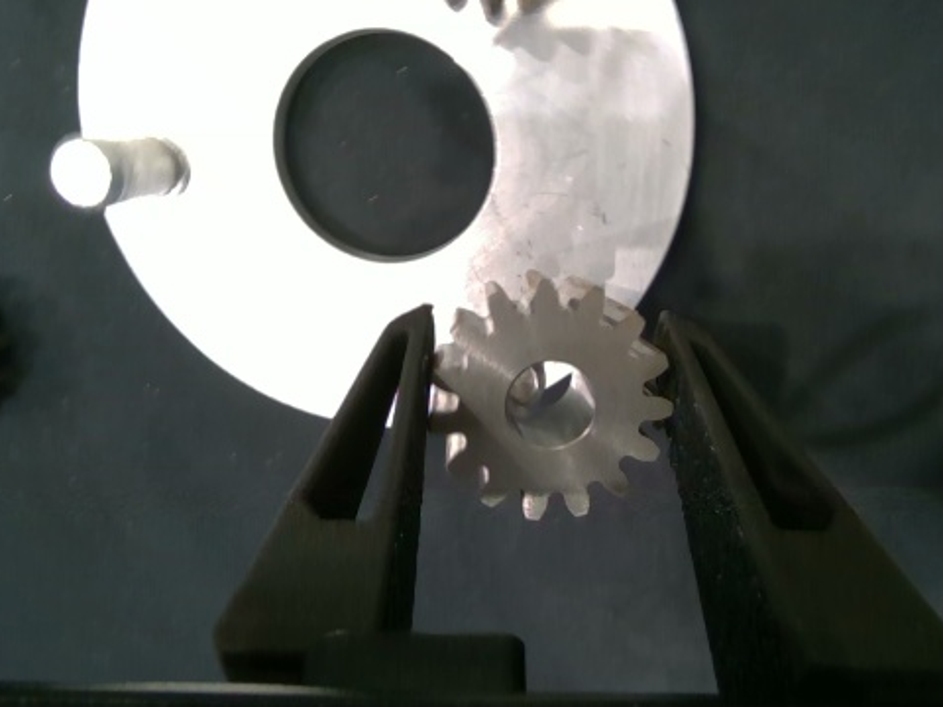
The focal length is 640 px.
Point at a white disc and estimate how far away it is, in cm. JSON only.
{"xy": [281, 303], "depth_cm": 15.7}
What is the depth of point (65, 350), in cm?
17.0
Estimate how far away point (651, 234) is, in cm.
14.8
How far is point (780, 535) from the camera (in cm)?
7.5
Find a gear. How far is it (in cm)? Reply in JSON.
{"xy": [509, 385], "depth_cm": 10.7}
